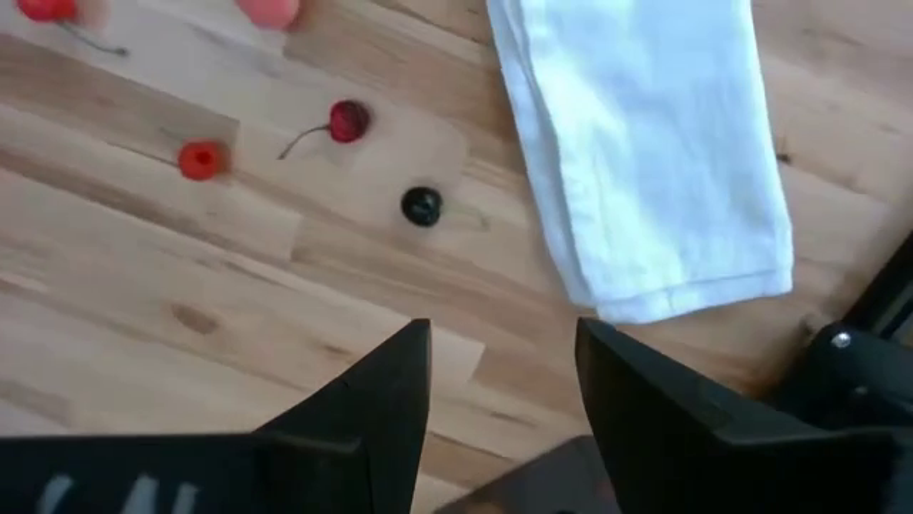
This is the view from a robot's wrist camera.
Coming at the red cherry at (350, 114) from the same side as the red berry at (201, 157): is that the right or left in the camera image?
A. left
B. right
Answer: A
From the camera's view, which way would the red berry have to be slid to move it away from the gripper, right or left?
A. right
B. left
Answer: B
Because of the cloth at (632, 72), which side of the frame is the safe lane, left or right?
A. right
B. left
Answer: B
